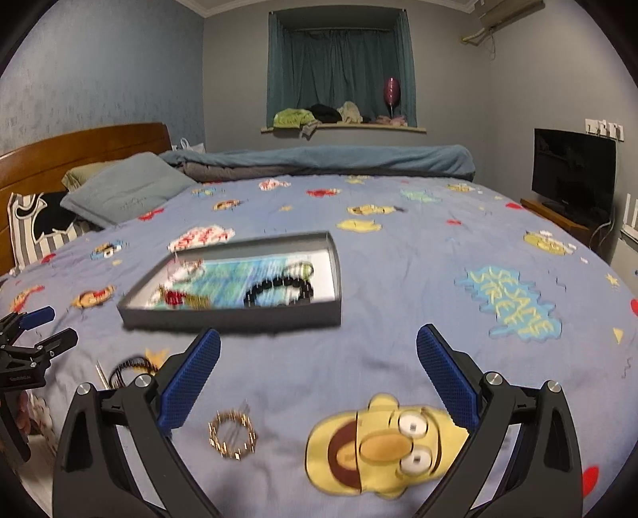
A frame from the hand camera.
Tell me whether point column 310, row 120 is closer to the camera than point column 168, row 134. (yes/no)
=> no
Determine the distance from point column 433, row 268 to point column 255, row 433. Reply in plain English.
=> The distance is about 1.0ft.
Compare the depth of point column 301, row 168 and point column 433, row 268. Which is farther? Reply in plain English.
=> Point column 301, row 168, it's more distant.
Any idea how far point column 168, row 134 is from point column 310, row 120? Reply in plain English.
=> 4.2ft or so.
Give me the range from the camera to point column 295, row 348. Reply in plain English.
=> Roughly 0.7ft from the viewpoint.
